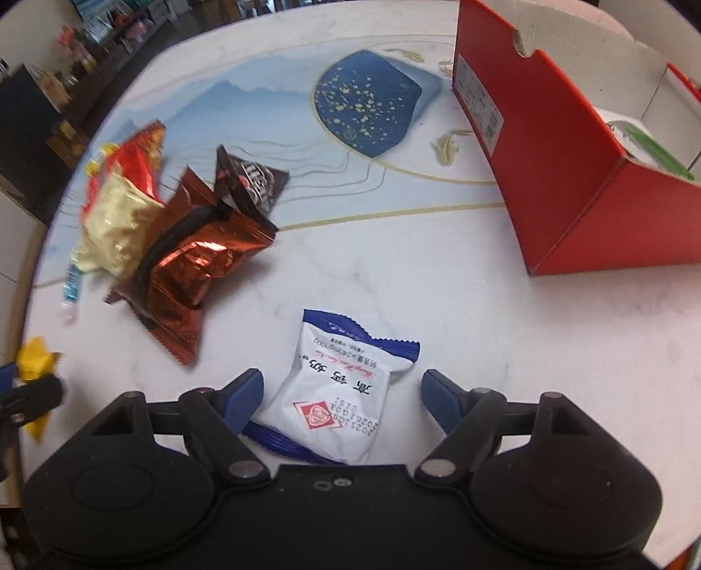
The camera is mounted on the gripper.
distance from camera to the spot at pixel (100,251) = 17.4 cm
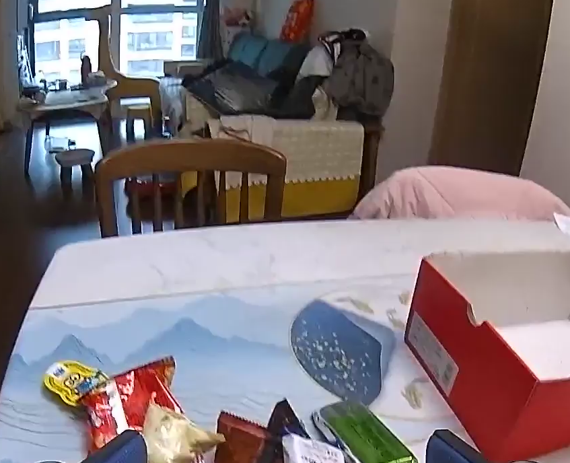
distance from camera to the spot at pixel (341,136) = 225.6 cm
